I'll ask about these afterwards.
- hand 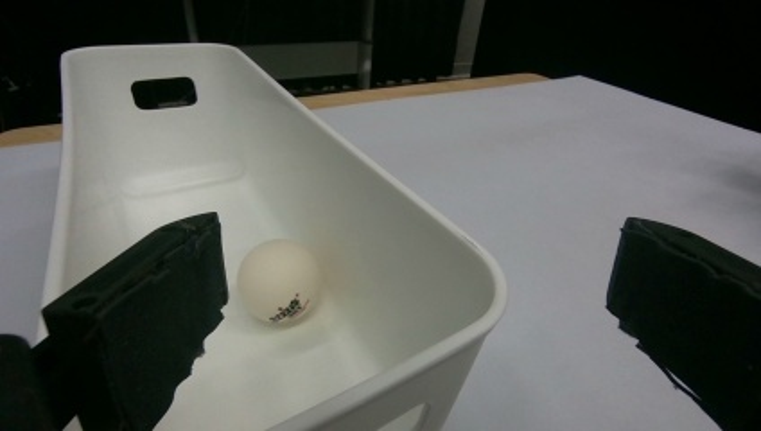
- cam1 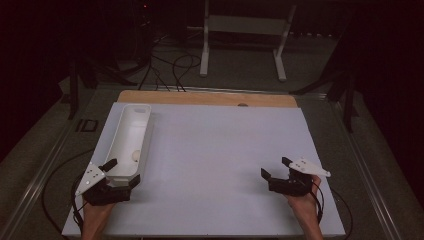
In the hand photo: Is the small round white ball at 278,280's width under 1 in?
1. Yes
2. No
2
